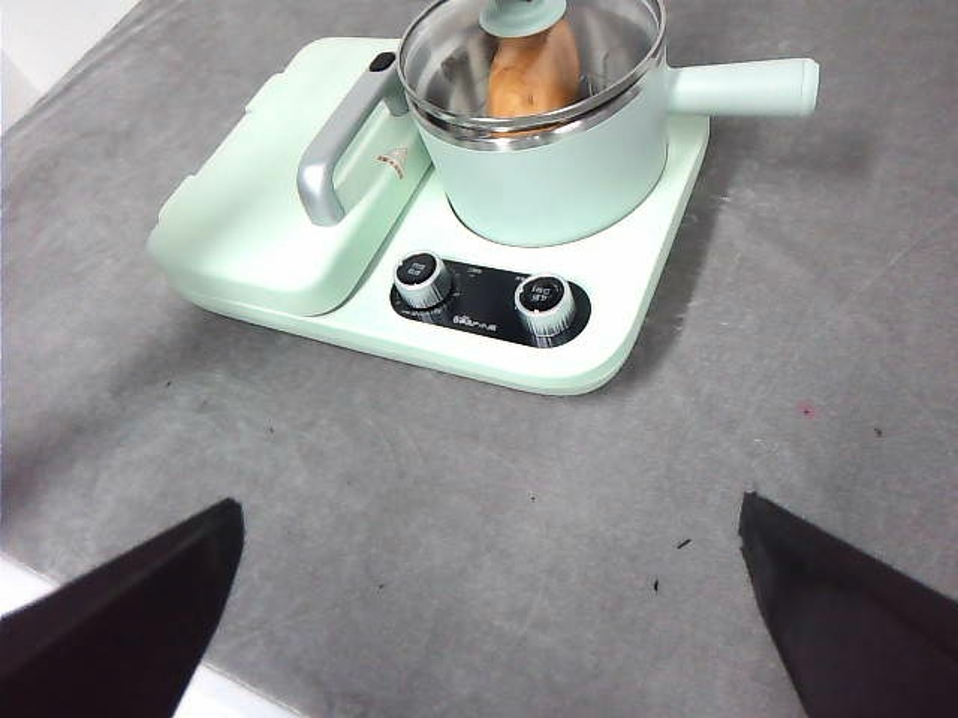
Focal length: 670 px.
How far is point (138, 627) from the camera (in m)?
0.092
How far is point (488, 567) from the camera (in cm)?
38.4
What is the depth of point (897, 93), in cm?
50.4
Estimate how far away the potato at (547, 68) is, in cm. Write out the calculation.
Physical size ≈ 5.9 cm
Opposite edges: (489, 84), (580, 59)
Apparent size = √((580 − 489)² + (84 − 59)²) = 94 px
Distance from the camera = focal length × physical size ÷ apparent size = 670 × 5.9 ÷ 94 = 42.1 cm
